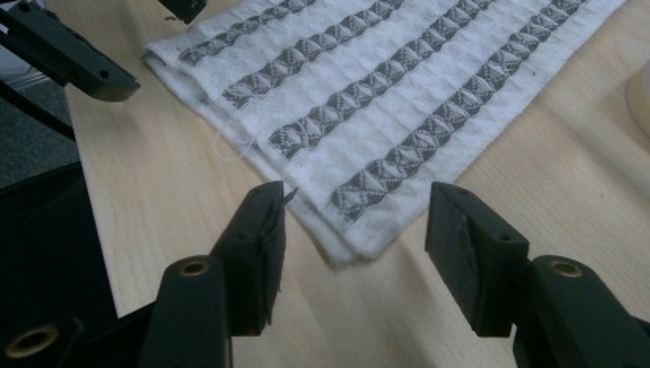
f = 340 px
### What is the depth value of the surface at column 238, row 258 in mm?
approximately 70 mm

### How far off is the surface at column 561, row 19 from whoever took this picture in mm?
approximately 177 mm

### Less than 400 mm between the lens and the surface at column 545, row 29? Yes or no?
yes

